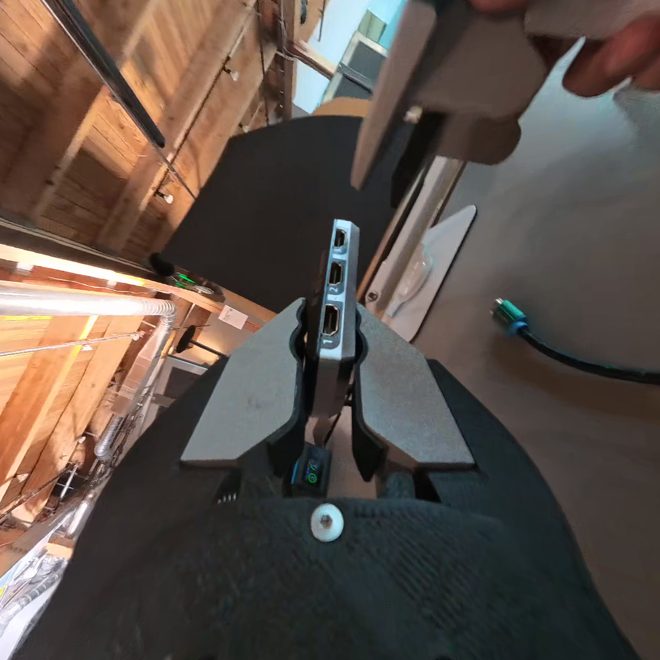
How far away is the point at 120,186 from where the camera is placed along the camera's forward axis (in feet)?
11.526

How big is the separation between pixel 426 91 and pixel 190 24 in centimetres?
512.6

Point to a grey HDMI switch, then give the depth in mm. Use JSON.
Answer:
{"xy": [339, 282], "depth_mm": 114}

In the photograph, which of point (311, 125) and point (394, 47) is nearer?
point (394, 47)

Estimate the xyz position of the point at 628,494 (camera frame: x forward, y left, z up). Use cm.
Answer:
(12.2, -13.1, -7.3)

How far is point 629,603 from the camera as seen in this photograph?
108 millimetres

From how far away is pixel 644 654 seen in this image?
0.325 ft

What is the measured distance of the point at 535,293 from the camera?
0.222 m

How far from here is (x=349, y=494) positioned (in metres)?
0.337

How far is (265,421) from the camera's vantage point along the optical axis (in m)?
0.073

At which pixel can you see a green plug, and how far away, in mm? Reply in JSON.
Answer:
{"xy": [509, 318], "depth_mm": 215}

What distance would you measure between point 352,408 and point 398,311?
39.5 centimetres

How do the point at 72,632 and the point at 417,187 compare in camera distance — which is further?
the point at 417,187

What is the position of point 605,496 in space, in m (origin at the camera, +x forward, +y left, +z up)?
(0.128, -0.128, -0.077)

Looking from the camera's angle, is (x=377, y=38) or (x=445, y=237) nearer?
(x=445, y=237)

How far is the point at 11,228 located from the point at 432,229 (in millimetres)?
2950

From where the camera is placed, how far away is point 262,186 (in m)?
0.430

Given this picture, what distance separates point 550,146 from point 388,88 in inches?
11.57

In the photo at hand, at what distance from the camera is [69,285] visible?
3175 mm
